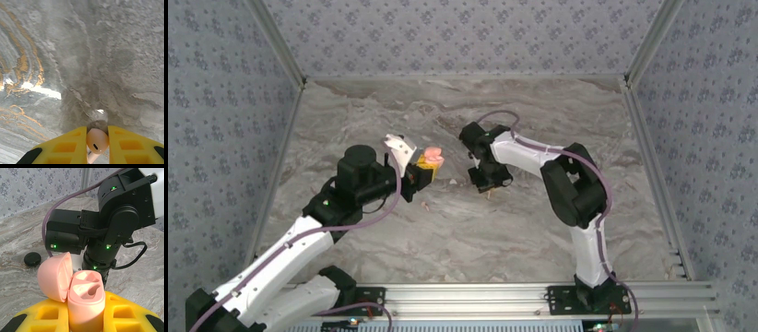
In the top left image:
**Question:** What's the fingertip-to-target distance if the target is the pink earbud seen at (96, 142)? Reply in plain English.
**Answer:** Estimated at 0.7cm.

